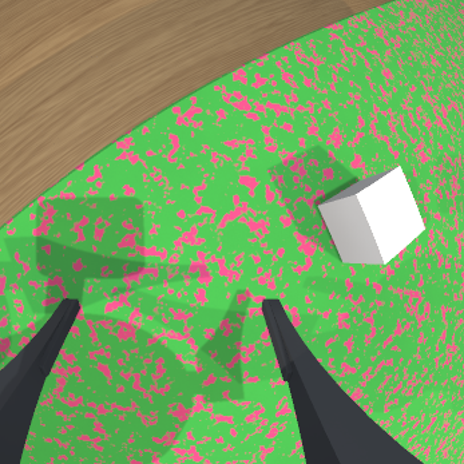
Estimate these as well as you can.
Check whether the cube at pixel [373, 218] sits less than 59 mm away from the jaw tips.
no
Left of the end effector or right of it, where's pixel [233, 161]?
right
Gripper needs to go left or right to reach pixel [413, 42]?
right
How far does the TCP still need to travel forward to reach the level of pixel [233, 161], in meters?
0.049 m
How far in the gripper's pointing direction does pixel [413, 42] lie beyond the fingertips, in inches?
4.7 in
